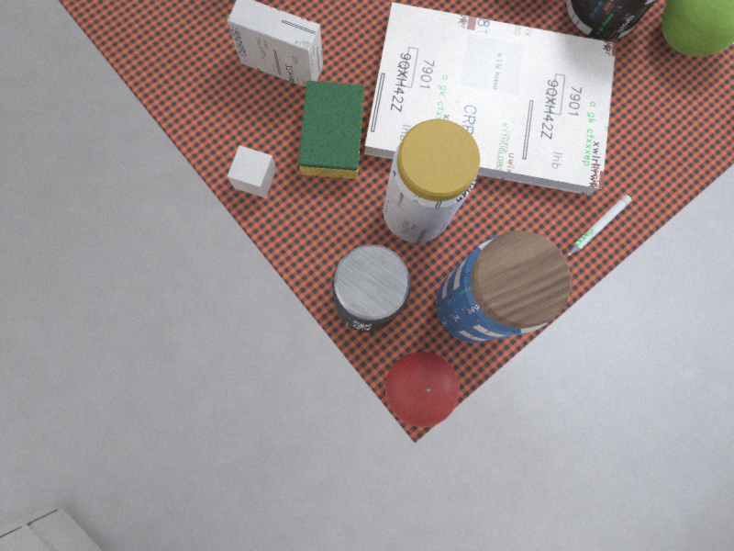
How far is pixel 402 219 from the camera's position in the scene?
0.46 m

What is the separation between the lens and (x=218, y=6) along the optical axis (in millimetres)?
553

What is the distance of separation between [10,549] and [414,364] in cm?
103.9

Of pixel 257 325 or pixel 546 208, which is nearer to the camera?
pixel 546 208

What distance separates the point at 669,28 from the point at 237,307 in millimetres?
1106

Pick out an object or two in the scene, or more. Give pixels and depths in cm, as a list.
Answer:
- jar (429, 179): 38.2 cm
- sponge (331, 129): 50.2 cm
- block (252, 171): 48.8 cm

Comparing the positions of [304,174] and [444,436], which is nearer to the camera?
[304,174]

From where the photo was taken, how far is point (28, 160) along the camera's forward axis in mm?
1419

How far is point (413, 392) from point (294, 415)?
955mm

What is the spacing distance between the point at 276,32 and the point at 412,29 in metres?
0.14

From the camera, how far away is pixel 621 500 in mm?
1317

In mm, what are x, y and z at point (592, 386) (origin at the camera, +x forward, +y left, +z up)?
(1366, -584, -287)

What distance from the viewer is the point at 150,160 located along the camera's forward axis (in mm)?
1431

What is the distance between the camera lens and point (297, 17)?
47.8 cm

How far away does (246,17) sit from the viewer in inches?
18.74

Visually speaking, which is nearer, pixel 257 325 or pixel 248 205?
pixel 248 205

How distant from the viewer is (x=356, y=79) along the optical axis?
0.54m

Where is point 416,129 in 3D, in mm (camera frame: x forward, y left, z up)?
(389, -36, 107)
